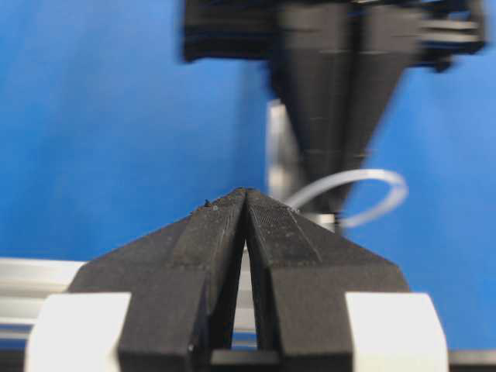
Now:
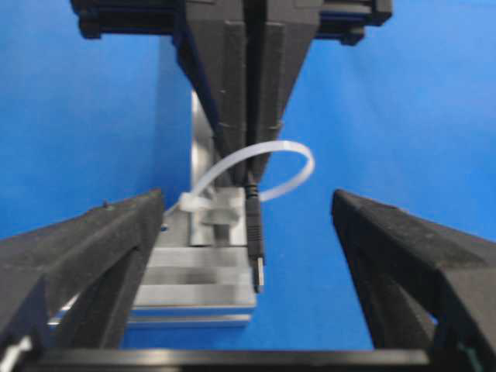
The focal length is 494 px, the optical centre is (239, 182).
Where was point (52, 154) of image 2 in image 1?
[135, 173]
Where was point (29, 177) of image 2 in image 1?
[114, 195]
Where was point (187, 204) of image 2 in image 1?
hidden
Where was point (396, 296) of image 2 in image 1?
on the gripper
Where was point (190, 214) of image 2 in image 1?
hidden
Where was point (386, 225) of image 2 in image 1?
on the gripper
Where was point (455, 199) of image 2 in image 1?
out of view
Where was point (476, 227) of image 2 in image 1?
out of view
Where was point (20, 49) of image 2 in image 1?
[106, 72]
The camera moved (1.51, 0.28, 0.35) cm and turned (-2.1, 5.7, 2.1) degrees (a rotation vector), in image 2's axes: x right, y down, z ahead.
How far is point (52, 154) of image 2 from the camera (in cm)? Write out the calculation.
Same point in image 1: (135, 173)
Lens distortion: small
Corrected for the turn = (135, 173) rotated by (2.1, -5.7, -2.1) degrees = (82, 159)
Parallax in x = 82 - 52 = 30 px
Pixels from centre = 82 - 239 = -157 px
Depth = (focal length × move right - pixels from centre × move ahead) / parallax = (494 × 1.51 - (-157) × 0.35) / 30 = (745.94 - (-54.95)) / 30 = 800.89 / 30 = 26.7 cm
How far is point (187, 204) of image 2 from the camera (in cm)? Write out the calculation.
Same point in image 1: hidden, so can't triangulate
Depth ≈ 22.2 cm
